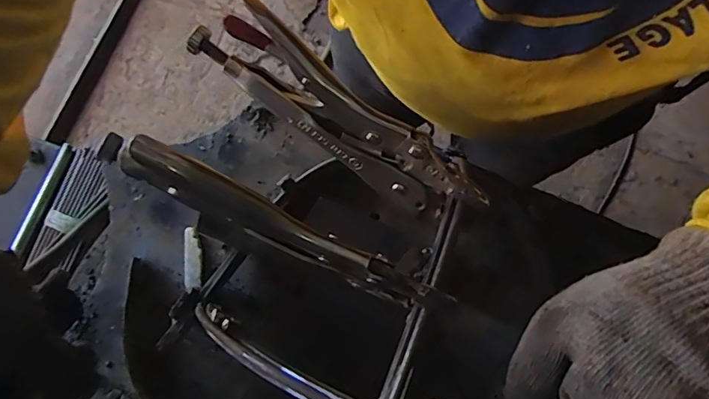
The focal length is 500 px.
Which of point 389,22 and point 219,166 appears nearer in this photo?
point 389,22

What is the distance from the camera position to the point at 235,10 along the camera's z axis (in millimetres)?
1335

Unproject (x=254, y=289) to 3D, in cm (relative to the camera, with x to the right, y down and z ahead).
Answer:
(-7.3, 6.5, 36.5)

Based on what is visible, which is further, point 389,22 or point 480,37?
point 389,22

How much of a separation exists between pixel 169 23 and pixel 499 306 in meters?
1.241

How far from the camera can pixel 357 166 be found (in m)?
0.285

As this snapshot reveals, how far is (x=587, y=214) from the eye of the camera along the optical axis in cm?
37.3

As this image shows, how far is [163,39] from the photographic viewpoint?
1.289 m

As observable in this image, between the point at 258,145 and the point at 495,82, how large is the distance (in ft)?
0.605

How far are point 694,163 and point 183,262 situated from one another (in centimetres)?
139.9

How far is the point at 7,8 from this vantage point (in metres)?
0.236

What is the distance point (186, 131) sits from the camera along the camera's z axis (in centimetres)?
126.7

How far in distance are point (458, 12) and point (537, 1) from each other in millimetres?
40

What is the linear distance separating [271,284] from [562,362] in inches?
7.98

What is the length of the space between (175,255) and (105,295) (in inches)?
2.24

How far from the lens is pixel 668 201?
1.296m

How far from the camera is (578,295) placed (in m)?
0.245

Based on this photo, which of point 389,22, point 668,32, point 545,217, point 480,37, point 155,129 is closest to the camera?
point 668,32

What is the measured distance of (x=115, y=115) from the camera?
1263 mm

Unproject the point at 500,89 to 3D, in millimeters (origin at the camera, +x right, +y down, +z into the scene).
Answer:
(86, -65, 298)

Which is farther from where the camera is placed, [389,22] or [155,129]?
[155,129]

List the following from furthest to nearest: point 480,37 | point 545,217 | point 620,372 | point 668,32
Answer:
point 545,217
point 480,37
point 668,32
point 620,372

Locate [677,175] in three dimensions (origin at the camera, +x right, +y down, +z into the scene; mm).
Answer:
(837, -62, 1317)
